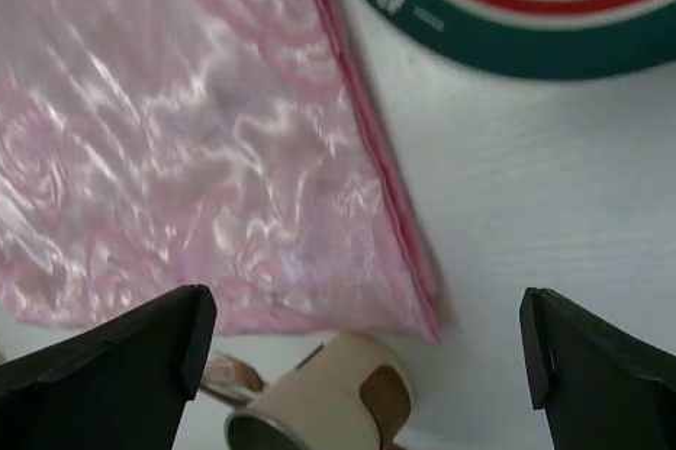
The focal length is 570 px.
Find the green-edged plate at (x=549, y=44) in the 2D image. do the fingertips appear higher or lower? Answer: lower
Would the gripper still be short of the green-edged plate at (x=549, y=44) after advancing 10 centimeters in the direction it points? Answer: no
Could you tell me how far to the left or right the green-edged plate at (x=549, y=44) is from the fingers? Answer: 0.059 meters right
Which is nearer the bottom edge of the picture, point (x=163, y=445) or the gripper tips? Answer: point (x=163, y=445)
